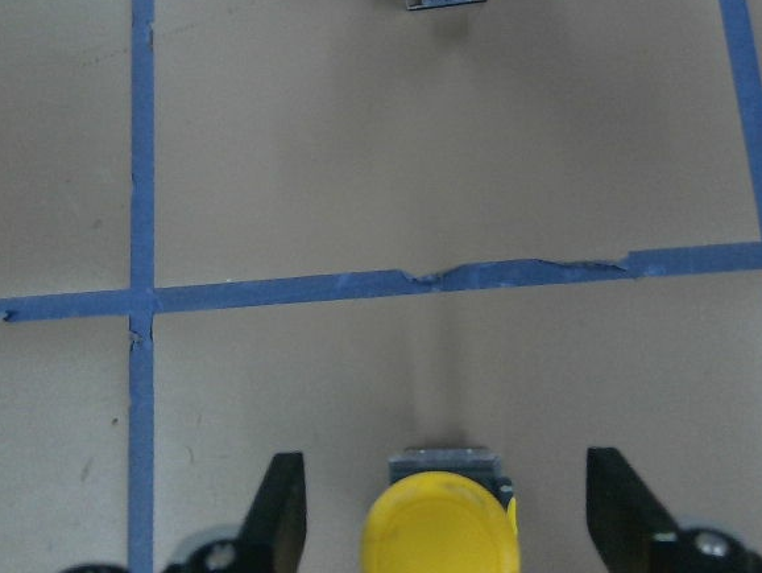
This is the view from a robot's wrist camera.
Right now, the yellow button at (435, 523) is 20 mm from the gripper tips.
